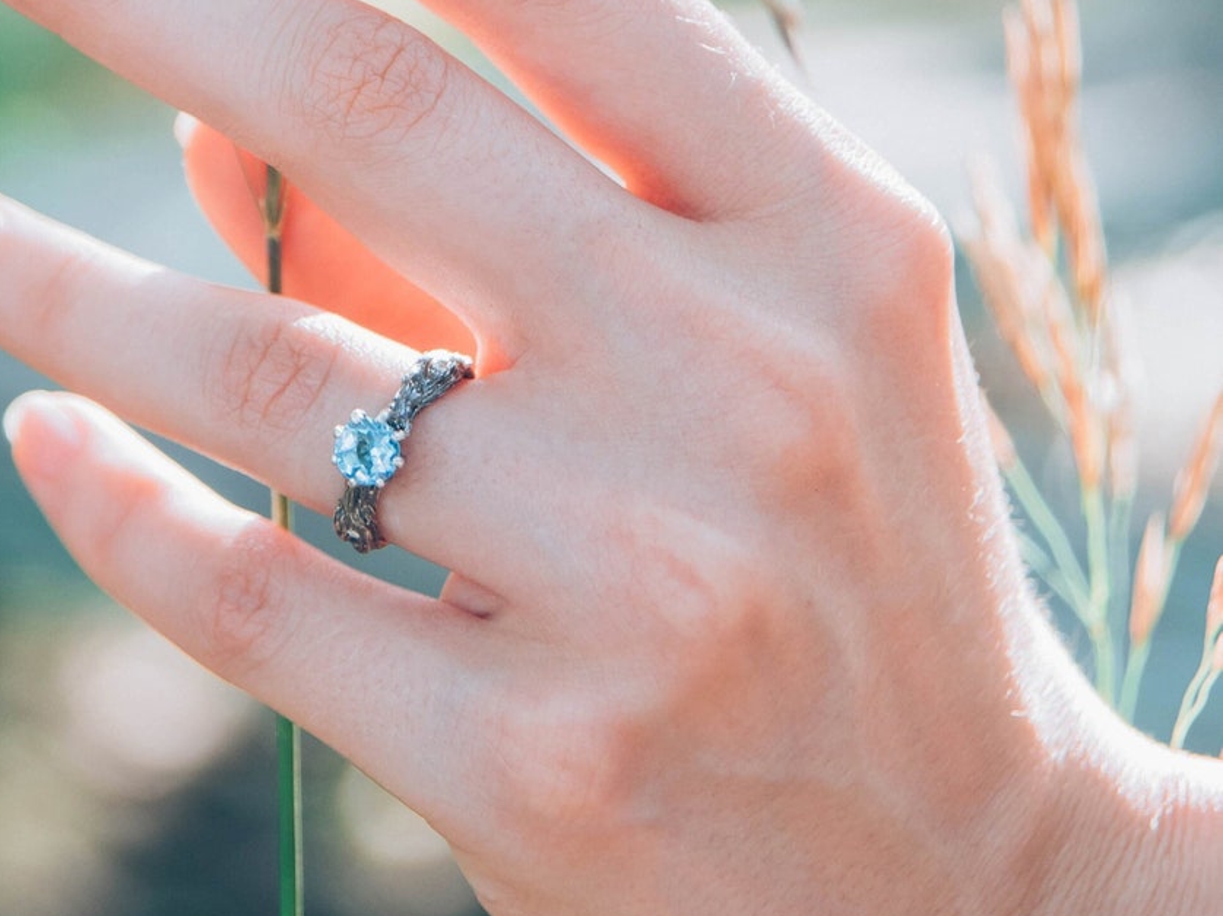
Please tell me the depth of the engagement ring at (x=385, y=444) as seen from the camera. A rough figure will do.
209 millimetres.
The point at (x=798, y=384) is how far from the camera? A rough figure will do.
About 207 millimetres.
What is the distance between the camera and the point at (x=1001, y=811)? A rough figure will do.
216 millimetres.
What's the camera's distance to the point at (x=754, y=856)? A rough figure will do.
213 millimetres or so.
